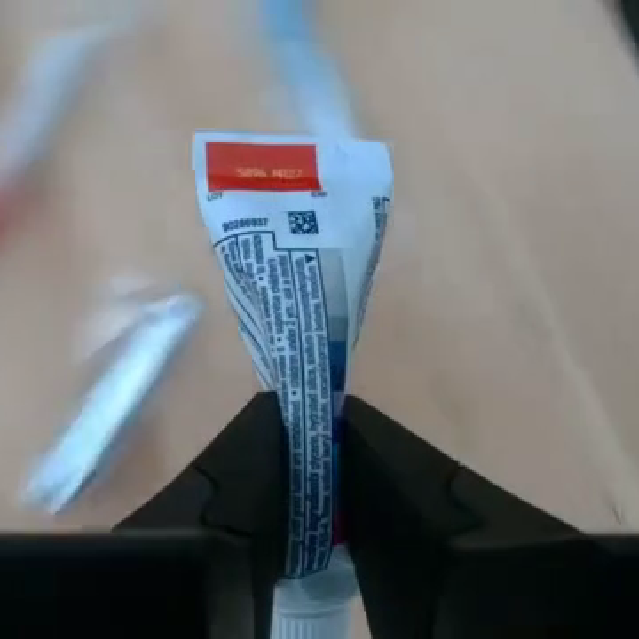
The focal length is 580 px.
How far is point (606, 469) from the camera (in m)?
0.189
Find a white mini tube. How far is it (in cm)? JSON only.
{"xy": [291, 302], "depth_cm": 9.2}
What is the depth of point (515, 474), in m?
0.193
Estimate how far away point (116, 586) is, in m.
0.035
